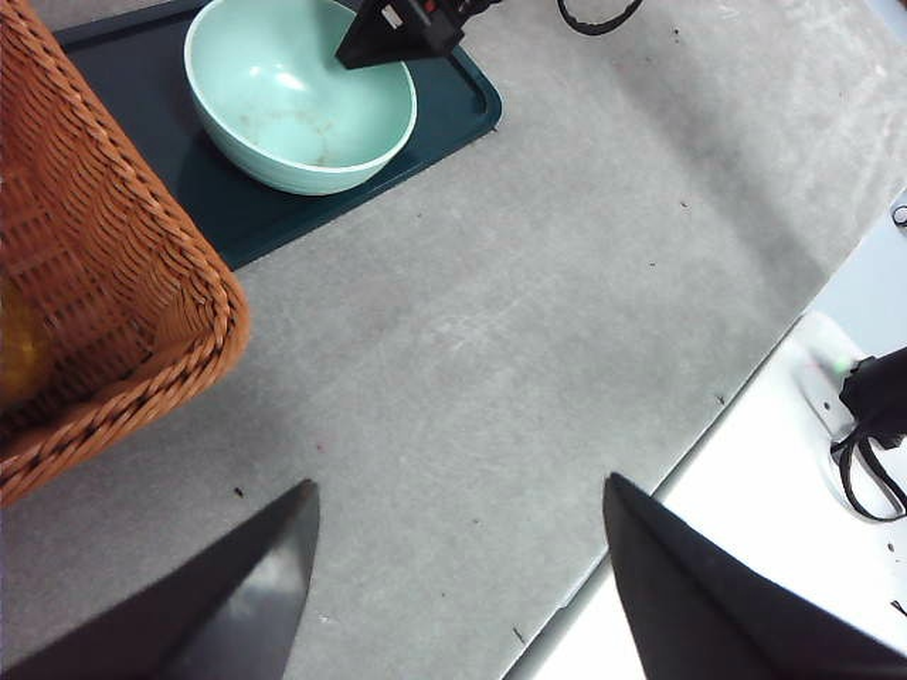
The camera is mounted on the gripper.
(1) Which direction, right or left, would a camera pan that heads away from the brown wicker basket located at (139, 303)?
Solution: right
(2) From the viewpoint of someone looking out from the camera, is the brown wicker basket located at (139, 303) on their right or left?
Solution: left
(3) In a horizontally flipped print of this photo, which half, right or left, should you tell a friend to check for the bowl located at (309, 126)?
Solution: right
